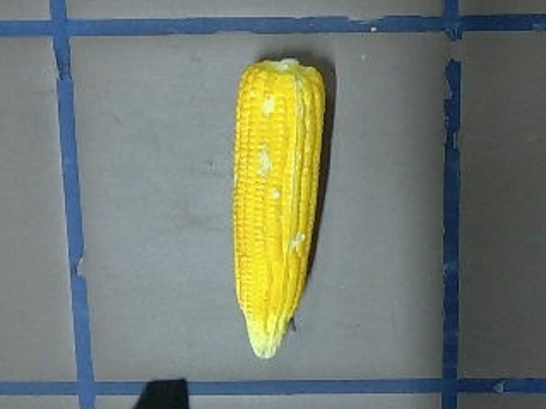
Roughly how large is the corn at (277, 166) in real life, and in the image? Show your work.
Physical size ≈ 18.3 cm
Endpoints: (269, 356), (282, 61)
Size in the image = √((282 - 269)² + (356 - 61)²) = 295 px
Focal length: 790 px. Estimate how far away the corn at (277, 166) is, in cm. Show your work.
Depth = focal length · physical size / size in the image = 790 · 18.3 / 295 = 49.0 cm
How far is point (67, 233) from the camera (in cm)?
50.8
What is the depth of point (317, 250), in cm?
51.0
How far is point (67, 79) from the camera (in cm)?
49.0
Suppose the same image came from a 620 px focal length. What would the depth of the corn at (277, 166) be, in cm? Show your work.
Depth = focal length · physical size / size in the image = 620 · 18.3 / 295 = 38.5 cm
